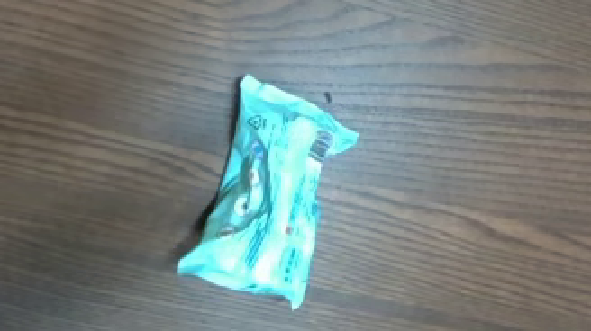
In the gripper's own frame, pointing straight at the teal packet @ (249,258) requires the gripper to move down.
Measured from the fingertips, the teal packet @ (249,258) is 263 mm away.
